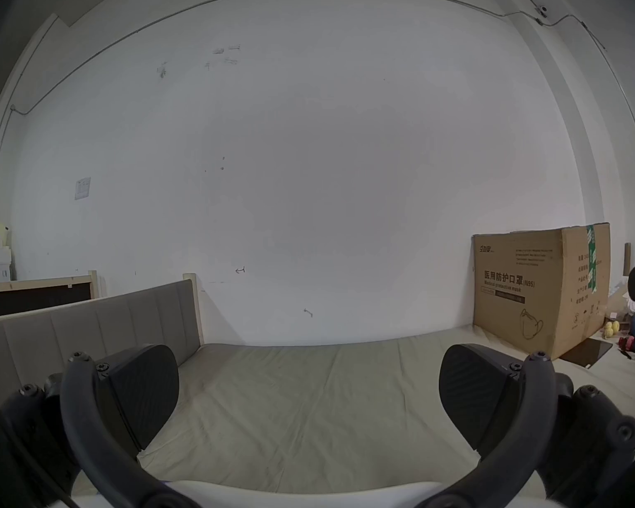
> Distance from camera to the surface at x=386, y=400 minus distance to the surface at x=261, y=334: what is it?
roughly -52.9 cm
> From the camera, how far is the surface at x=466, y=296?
roughly 113.7 cm
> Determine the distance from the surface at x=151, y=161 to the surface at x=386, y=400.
roughly 168.7 cm
